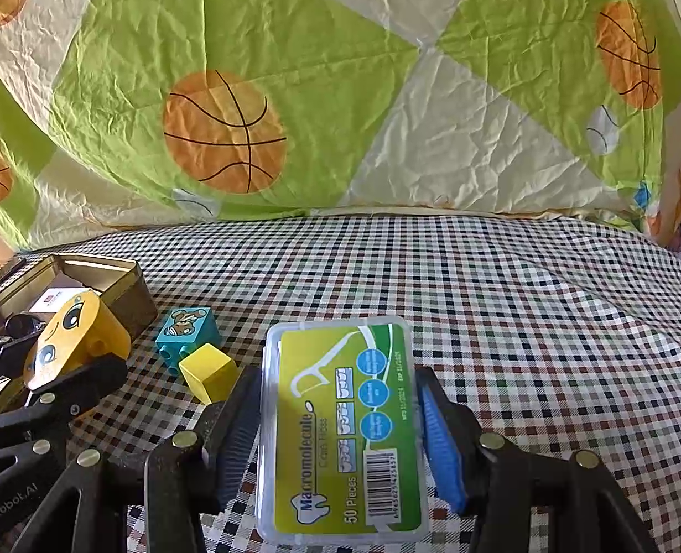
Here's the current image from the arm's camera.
Input: Estimate the real-world distance between the basketball-print quilt at (277, 99) and the tin at (128, 287).
Output: 251 millimeters
Input: How much farther from the viewer is the small yellow cube at (209, 378) than the green label at (343, 431)?
Output: 80 millimeters
Input: Is the point at (604, 420) nearer than 60 millimeters to the camera or not?
Output: no
Input: Can you tell how far the point at (426, 178) is from the camera?
Output: 385 millimeters
Input: Tell me how far it is between the checked cloth at (526, 320) and the blue dog block at (187, 332).
Output: 251 millimeters
Input: What is the Euclidean distance between the point at (604, 420) and the green label at (343, 431)?
Output: 179 millimeters
